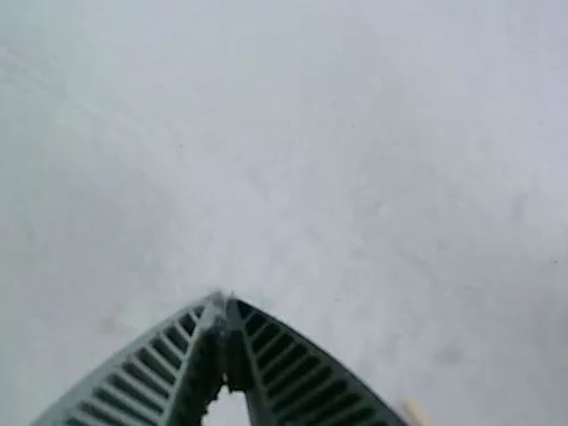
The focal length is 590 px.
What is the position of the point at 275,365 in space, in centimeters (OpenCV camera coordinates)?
(-0.2, 2.6, 10.4)

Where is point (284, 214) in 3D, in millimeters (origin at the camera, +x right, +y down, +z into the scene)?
(0, 0, 210)

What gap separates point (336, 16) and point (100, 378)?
0.182 m

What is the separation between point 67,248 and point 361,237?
102 millimetres

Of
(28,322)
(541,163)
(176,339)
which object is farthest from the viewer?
(541,163)

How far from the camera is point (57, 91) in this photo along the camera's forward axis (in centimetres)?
21.3

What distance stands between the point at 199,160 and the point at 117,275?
0.163 feet

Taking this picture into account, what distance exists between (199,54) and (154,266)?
0.084 m

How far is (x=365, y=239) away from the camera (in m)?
0.210

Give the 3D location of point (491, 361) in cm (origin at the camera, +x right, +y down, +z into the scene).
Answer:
(6.8, 4.9, 20.3)

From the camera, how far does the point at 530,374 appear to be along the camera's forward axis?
204 mm

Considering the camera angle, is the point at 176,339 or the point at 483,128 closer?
the point at 176,339

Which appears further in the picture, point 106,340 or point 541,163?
point 541,163

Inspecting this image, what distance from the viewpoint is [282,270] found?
0.204 m

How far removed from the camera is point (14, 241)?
7.71 inches

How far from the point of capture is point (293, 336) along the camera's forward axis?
0.364 ft

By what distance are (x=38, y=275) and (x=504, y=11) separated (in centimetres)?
20.6

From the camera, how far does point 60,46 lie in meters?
0.218

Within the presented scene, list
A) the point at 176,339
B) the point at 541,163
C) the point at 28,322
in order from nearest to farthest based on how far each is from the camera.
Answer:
1. the point at 176,339
2. the point at 28,322
3. the point at 541,163

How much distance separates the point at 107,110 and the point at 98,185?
29 mm

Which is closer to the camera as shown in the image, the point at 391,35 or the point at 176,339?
the point at 176,339

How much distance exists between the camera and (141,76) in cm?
21.8

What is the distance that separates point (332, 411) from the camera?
0.308ft
